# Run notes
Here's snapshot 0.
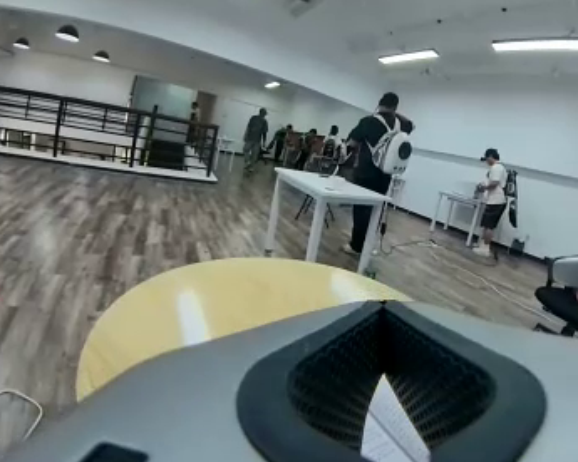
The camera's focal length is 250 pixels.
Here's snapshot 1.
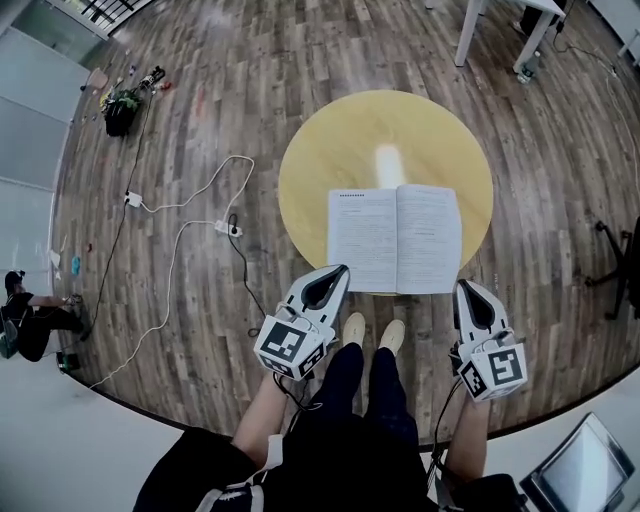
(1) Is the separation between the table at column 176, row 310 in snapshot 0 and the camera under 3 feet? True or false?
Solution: true
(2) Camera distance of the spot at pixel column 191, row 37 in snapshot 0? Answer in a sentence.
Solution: Relative to the camera, the spot at pixel column 191, row 37 in snapshot 0 sits at a depth of 12 feet.
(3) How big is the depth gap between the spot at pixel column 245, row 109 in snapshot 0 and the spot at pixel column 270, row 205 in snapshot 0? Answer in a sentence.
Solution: The distance from the camera to the spot at pixel column 245, row 109 in snapshot 0 exceeds that to the spot at pixel column 270, row 205 in snapshot 0 by 7 feet.
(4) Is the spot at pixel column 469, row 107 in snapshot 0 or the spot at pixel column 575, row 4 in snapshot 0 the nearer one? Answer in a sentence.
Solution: Of the spot at pixel column 469, row 107 in snapshot 0 and the spot at pixel column 575, row 4 in snapshot 0, the lower depth value goes to the spot at pixel column 575, row 4 in snapshot 0.
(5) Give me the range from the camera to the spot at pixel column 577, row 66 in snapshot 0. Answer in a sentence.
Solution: The camera is separated from the spot at pixel column 577, row 66 in snapshot 0 by 5 feet.
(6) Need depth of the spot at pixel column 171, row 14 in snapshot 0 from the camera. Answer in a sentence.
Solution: Relative to the camera, the spot at pixel column 171, row 14 in snapshot 0 sits at a depth of 11 feet.
